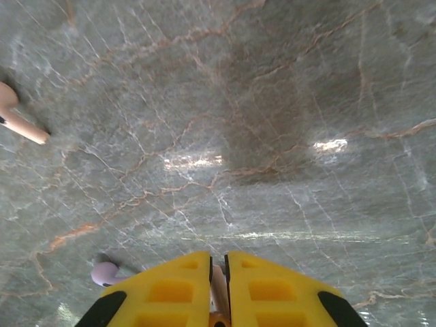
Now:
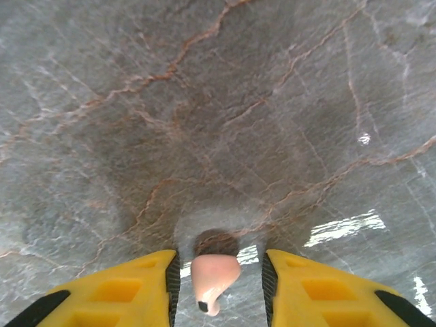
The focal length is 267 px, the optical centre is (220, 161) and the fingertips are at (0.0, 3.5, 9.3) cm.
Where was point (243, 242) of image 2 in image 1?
[250, 180]
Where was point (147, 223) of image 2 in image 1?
[180, 147]
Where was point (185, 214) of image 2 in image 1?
[210, 146]
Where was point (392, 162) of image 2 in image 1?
[384, 137]
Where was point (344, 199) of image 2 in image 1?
[338, 161]
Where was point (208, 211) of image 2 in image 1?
[228, 147]
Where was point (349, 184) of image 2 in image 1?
[344, 149]
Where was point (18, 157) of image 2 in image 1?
[101, 75]
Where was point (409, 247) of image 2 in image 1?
[386, 217]
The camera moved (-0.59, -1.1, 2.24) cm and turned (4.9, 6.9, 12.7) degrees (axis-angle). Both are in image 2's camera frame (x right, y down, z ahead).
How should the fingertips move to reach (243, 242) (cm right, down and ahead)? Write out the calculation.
In image 1: (250, 180)
Lens distortion: small
Corrected for the turn = (250, 180) rotated by (-4.9, -6.9, -12.7) degrees = (224, 199)
Disparity in y = 199 - 242 = -43 px
Pixels from centre = 199 - 161 = 38 px
Depth = (focal length * move down - pixels from centre * move ahead) / disparity = (267 * (-1.1) - 38 * 2.24) / (-43) = (-293.7 - 85.12) / (-43) = -378.82 / (-43) = 8.8 cm
Right of the camera = (x - centre x) * depth / focal length = (243 - 220) * 8.8 / 267 = 0.8 cm
Down from the camera = (y - centre y) * depth / focal length = (242 - 161) * 8.8 / 267 = 2.7 cm
From the fingertips = (right, down, depth) - fingertips = (0.8, 2.7, 8.8) - (0.0, 3.5, 9.3) = (0.8, -0.8, -0.5) cm
Is that point where the fingertips would close? yes
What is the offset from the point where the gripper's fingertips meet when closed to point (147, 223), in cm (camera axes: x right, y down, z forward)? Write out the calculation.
In image 1: (180, 147)
Lens distortion: small
Corrected for the turn = (180, 147) rotated by (-4.9, -6.9, -12.7) degrees = (147, 183)
Disparity in y = 183 - 223 = -40 px
Pixels from centre = 183 - 161 = 22 px
Depth = (focal length * move down - pixels from centre * move ahead) / disparity = (267 * (-1.1) - 22 * 2.24) / (-40) = (-293.7 - 49.28) / (-40) = -342.98 / (-40) = 8.6 cm
Right of the camera = (x - centre x) * depth / focal length = (147 - 220) * 8.6 / 267 = -2.4 cm
Down from the camera = (y - centre y) * depth / focal length = (223 - 161) * 8.6 / 267 = 2.0 cm
From the fingertips = (right, down, depth) - fingertips = (-2.4, 2.0, 8.6) - (0.0, 3.5, 9.3) = (-2.4, -1.5, -0.7) cm
Is that point where the fingertips would close? maybe
